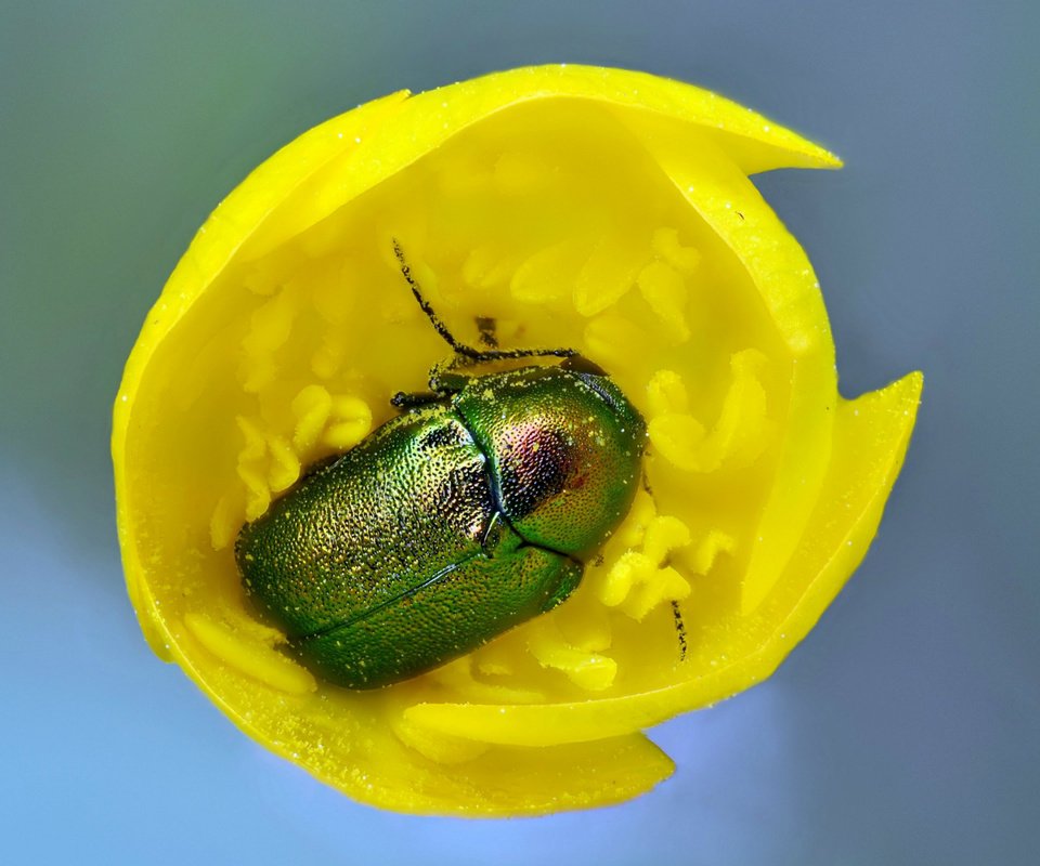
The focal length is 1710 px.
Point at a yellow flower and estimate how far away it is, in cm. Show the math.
Pixel: (551, 272)
Endpoints: (129, 591), (811, 283)
Apparent span = sqrt((811 - 129)**2 + (591 - 283)**2) = 748 px
True span ~ 1.2 cm
Depth = focal length * true span / apparent span = 1710 * 1.2 / 748 = 2.7 cm
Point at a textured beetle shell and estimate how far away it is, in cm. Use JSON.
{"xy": [444, 524], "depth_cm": 2.7}
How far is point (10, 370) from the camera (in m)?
0.029
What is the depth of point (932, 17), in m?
0.030
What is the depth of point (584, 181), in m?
0.027
